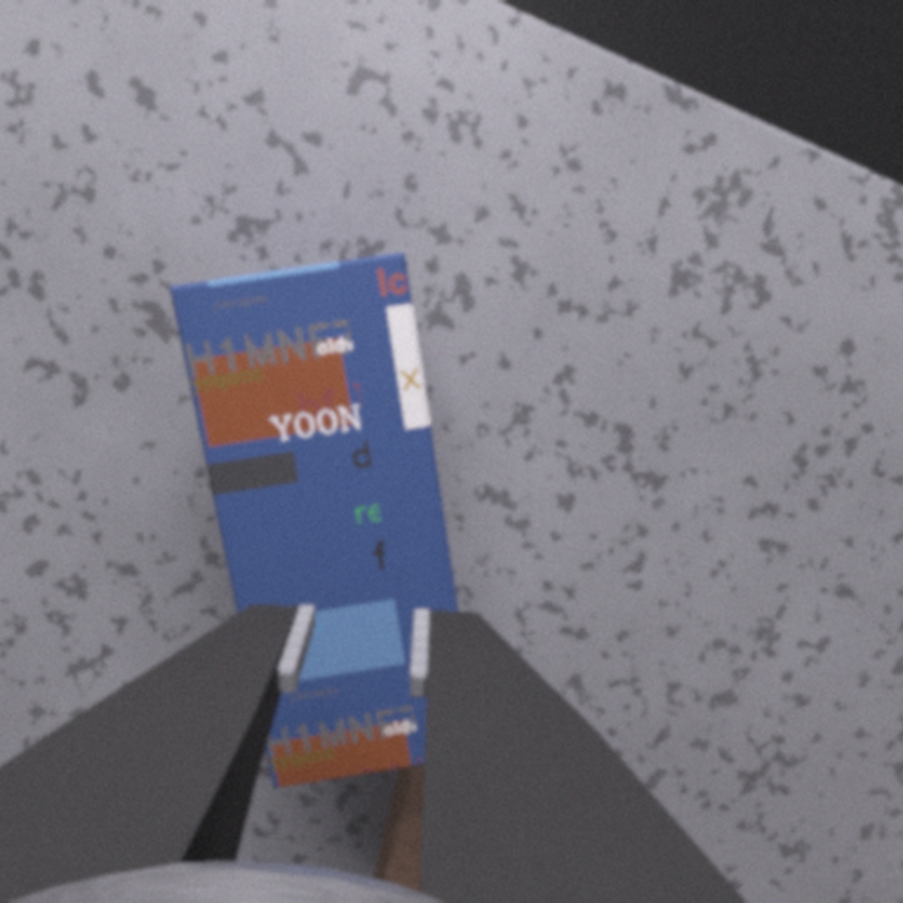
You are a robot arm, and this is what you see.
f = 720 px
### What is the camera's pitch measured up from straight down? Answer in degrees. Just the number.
10

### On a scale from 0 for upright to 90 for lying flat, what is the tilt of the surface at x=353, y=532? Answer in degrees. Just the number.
90

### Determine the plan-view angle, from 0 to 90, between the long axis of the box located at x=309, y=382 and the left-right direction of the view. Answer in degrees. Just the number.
82

